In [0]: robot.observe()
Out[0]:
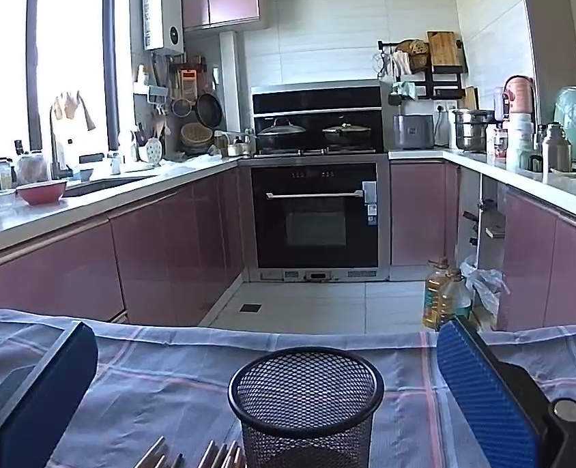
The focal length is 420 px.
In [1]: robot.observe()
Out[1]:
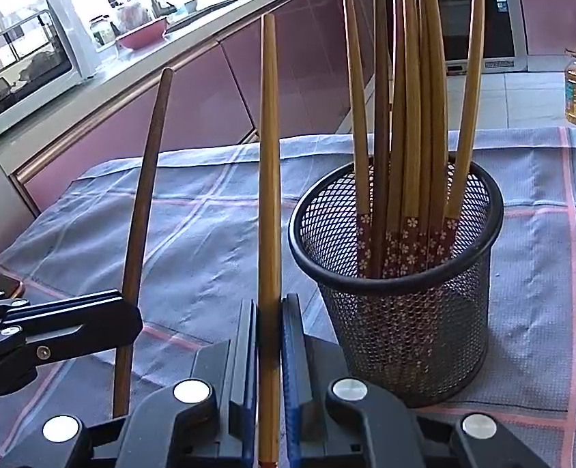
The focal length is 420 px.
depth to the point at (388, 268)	0.19 m.
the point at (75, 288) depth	0.37 m.
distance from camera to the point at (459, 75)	2.14 m.
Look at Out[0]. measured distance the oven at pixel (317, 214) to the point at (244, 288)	0.65 m.
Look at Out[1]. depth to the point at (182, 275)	0.33 m.
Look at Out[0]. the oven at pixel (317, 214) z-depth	2.52 m.
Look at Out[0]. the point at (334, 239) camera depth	2.54 m.
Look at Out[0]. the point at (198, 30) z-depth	2.68 m.
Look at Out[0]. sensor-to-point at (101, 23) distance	2.16 m.
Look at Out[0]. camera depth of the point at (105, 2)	2.15 m.
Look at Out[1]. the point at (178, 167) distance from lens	0.48 m.
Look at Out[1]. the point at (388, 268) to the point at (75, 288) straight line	0.31 m.
